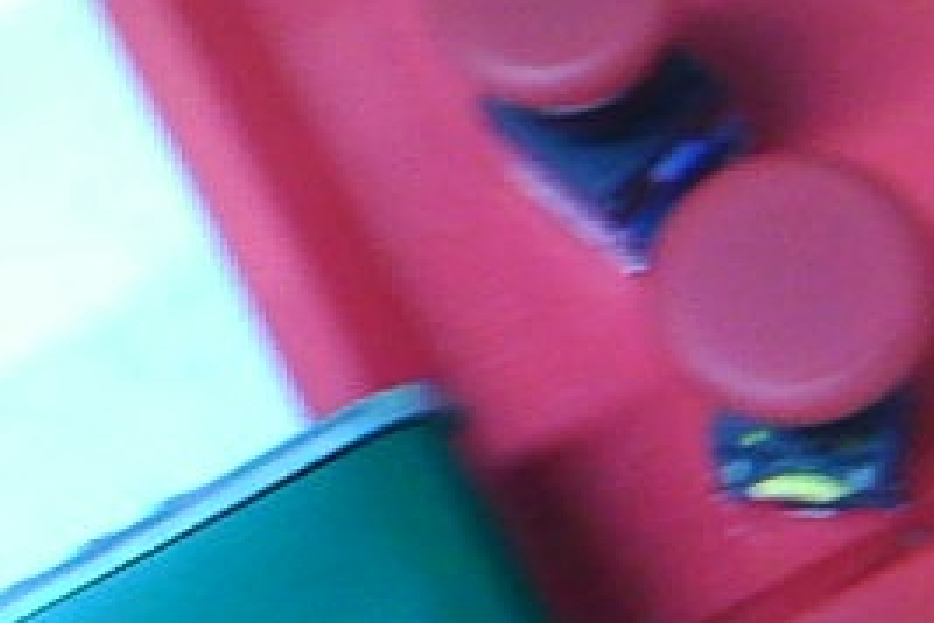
**Question:** Would it be wrong to say the red button @ (x=792, y=278) is in the left half of the picture?
**Answer:** yes

**Question:** The red button @ (x=792, y=278) would fall on which page of a book spread, left or right, if the image is printed mirrored?
**Answer:** left

